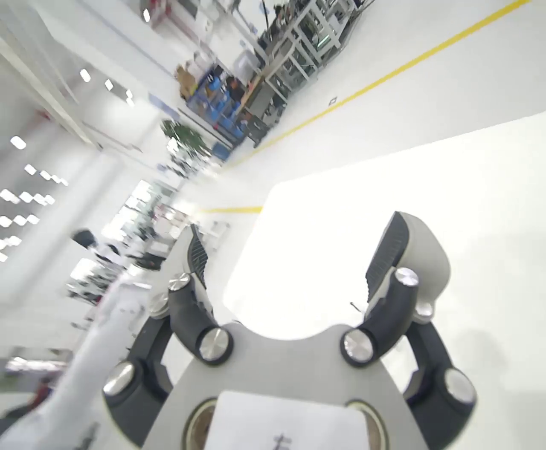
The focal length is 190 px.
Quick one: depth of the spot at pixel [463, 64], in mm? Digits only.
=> 1317
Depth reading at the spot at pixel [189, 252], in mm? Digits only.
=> 96
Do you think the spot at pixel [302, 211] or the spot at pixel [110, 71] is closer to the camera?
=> spot at pixel [302, 211]
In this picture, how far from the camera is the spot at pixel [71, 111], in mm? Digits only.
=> 5028
